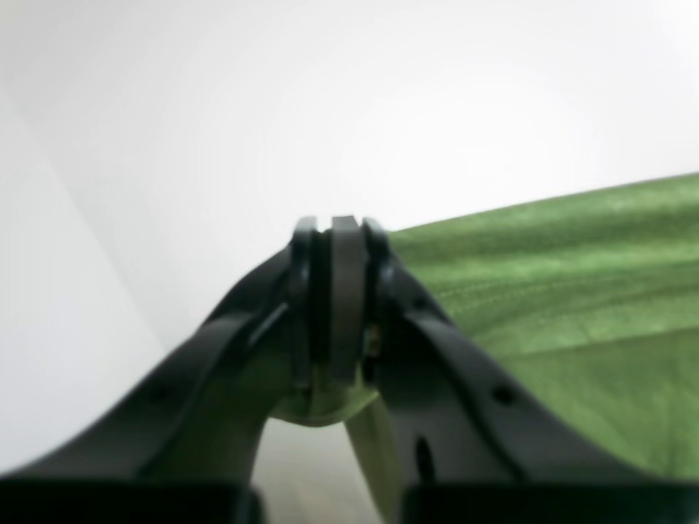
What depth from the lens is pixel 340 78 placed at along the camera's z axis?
52.6 centimetres

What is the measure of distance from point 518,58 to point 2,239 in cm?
70.8

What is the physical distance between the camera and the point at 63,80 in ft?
1.814

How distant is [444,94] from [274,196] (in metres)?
0.271

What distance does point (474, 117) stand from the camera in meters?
0.524

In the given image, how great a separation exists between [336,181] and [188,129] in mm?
227

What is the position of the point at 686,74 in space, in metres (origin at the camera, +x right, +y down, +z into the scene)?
(0.397, -0.221, 0.476)

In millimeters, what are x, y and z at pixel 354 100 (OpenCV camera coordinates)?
(6, -217, 534)

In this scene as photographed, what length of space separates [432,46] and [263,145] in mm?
257

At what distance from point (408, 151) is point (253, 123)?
0.222 meters

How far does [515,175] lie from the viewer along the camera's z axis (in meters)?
0.536

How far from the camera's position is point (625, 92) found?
0.492m

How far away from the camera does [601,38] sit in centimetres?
48.1

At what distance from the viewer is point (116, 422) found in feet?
0.185

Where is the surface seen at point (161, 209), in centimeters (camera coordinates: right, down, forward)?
(-29.6, -8.3, 61.0)

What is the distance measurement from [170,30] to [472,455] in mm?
625

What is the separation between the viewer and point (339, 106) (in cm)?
53.8

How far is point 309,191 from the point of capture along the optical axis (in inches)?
22.69
